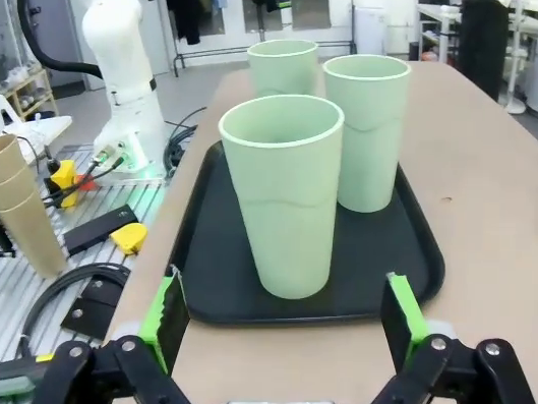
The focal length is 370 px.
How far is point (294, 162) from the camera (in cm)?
22.5
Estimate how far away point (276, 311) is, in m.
0.302
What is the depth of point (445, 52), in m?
2.621
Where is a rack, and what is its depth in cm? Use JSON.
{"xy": [180, 57], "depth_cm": 394.3}
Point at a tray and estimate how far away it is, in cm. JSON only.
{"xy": [390, 240], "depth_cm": 36.3}
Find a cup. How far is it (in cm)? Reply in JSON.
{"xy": [299, 182], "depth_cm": 23.5}
